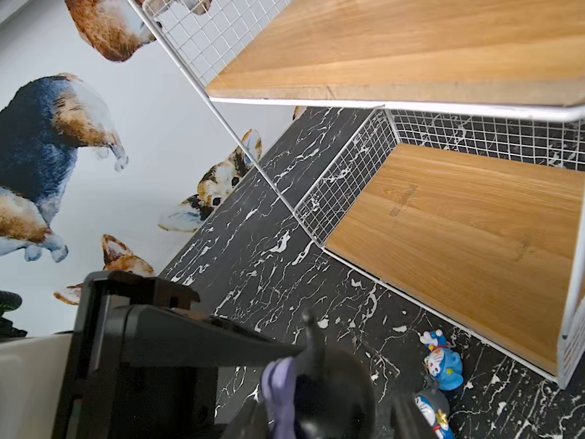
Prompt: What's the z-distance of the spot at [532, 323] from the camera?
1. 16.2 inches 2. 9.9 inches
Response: 2. 9.9 inches

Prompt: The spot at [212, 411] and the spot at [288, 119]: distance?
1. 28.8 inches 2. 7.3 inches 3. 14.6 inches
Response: 1. 28.8 inches

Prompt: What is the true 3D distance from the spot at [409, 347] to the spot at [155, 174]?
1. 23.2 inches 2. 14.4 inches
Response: 1. 23.2 inches

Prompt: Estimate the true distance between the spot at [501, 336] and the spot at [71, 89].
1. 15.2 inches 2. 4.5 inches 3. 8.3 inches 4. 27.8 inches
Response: 4. 27.8 inches

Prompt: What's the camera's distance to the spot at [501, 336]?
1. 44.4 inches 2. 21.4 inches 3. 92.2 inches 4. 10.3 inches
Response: 4. 10.3 inches

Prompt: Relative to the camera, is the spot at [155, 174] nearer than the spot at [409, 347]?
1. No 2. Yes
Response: 1. No

